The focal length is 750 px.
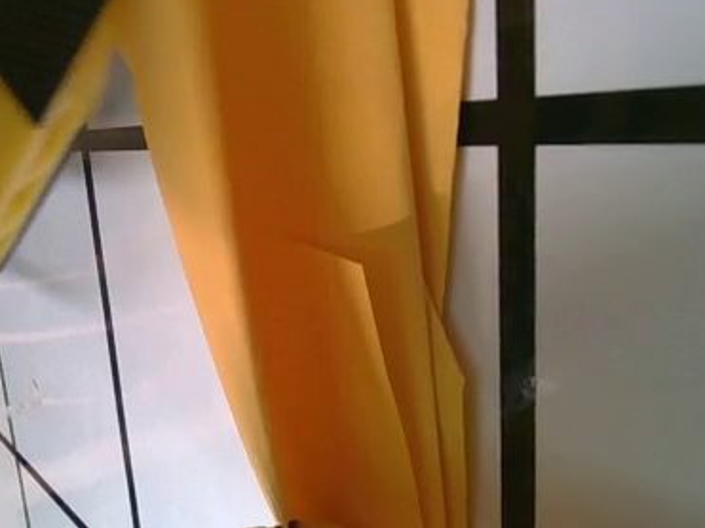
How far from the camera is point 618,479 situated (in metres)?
0.064

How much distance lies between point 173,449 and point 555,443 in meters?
0.085

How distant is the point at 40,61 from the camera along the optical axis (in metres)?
0.082

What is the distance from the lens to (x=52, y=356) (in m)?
0.183

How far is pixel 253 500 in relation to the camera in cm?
11.4

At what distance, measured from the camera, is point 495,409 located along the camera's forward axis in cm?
7.3

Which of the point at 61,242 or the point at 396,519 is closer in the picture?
the point at 396,519

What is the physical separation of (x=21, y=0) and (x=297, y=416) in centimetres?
5.6

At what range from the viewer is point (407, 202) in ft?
0.238

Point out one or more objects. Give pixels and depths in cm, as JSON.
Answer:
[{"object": "paper", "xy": [314, 209], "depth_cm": 8.1}]

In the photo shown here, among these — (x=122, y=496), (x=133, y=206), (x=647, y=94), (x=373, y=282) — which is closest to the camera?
(x=647, y=94)

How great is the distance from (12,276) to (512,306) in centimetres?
16.7

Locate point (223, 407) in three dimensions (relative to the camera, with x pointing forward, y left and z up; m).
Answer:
(0.116, 0.020, -0.023)

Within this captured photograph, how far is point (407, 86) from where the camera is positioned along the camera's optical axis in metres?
0.071

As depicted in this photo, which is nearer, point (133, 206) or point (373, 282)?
point (373, 282)

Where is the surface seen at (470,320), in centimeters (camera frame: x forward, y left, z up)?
(7.4, -1.1, -0.5)

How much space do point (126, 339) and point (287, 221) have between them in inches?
2.85

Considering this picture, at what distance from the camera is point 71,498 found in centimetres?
19.4
